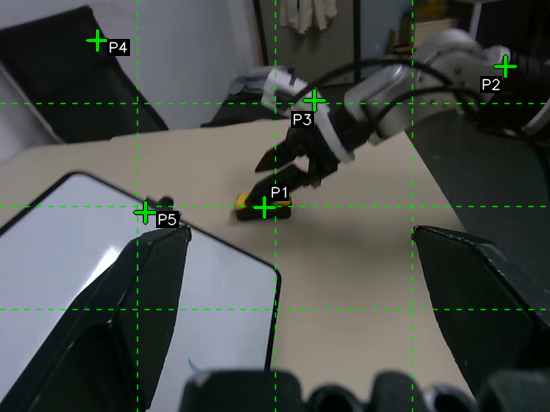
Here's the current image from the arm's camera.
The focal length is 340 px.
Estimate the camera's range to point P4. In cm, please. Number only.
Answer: 83.5
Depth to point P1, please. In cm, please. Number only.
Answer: 39.2
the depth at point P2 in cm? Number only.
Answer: 27.6
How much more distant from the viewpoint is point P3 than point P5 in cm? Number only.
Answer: 6.5
